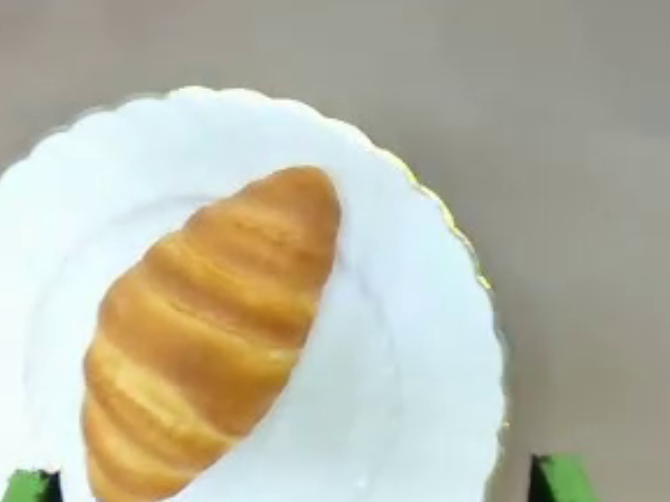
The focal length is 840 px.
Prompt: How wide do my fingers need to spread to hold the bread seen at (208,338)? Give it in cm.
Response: That'd be about 6.5cm.

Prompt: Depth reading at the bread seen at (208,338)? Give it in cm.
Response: The depth is 26.5cm.

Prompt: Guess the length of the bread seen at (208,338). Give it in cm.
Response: It measures roughly 12.2cm.

